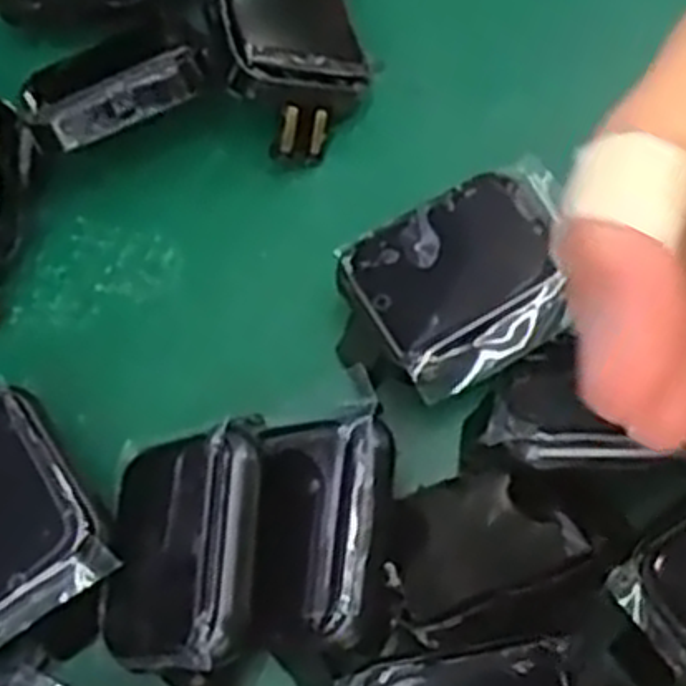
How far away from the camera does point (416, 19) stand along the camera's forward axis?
259mm

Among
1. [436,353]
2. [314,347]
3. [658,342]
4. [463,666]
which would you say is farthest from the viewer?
[314,347]

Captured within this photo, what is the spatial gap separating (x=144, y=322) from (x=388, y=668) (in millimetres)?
94

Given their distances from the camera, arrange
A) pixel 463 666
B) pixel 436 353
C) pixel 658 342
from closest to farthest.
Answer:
pixel 658 342
pixel 463 666
pixel 436 353

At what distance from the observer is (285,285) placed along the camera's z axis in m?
0.237

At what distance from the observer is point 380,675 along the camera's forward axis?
0.186 meters

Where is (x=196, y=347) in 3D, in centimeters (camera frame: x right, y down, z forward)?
(-3.0, 0.1, 23.5)

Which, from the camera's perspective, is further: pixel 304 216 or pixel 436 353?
pixel 304 216

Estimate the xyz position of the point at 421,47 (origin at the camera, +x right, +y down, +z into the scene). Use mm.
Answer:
(18, -67, 255)

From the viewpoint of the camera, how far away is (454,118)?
0.246 m

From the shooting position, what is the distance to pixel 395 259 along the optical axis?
216 millimetres

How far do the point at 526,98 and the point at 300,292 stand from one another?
2.66 inches

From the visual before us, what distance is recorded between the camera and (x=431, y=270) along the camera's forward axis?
214 millimetres

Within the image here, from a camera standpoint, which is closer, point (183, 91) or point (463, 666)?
point (463, 666)

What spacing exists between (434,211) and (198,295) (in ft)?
0.182

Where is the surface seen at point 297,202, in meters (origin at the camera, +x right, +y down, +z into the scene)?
(-0.010, -0.030, 0.244)

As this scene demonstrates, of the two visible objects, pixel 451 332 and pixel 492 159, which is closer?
pixel 451 332

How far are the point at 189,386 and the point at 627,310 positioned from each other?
0.421 ft

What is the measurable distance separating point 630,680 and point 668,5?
15.6 centimetres

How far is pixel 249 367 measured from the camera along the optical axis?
0.231 meters

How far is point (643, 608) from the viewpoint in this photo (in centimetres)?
18.6

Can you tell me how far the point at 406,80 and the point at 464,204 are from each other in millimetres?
46

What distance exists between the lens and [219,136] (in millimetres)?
250
